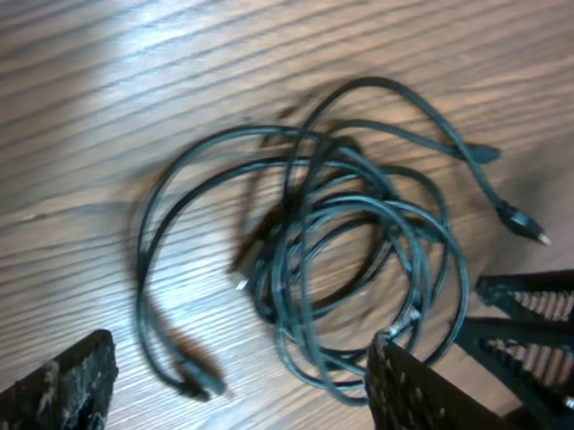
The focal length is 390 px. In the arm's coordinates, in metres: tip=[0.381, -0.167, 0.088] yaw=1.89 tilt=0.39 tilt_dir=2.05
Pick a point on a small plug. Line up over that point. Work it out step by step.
Small plug: pixel (520, 222)
Where the gripper would land: (166, 214)
Offset right in the picture ≈ 0.220 m
Offset up in the picture ≈ -0.029 m
Picture right, in the arm's axes = (cos(yaw), sin(yaw)) = (cos(1.89), sin(1.89)) = (-0.314, 0.949)
Picture up, in the arm's axes = (-sin(yaw), cos(yaw)) = (-0.949, -0.314)
Move = offset right × picture right + offset up × picture up = 0.220 × (-0.314, 0.949) + (-0.029) × (-0.949, -0.314) = (-0.042, 0.218) m
New position = tip + move = (0.381, -0.167) + (-0.042, 0.218) = (0.339, 0.051) m
Distance to move = √((-0.042)² + 0.218²) = 0.222 m
Lined up before moving (within 0.02 m)? 0.222 ≥ 0.02, so no
